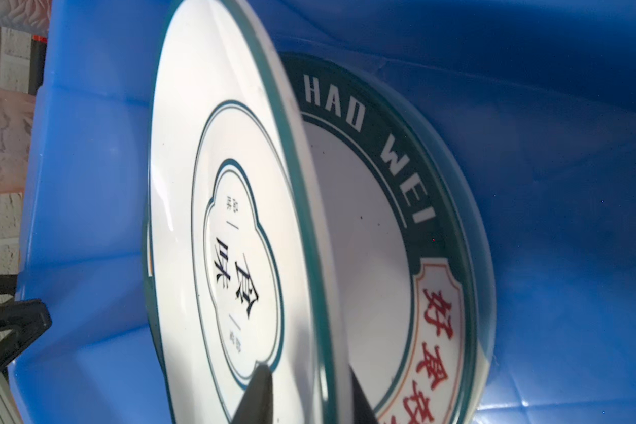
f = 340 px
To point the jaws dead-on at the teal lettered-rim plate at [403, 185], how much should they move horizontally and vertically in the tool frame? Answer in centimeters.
Shift 4.0 cm right and 3.1 cm up.
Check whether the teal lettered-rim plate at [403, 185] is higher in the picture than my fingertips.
Yes.
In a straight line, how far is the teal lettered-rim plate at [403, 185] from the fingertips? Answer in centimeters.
7.2 cm away.
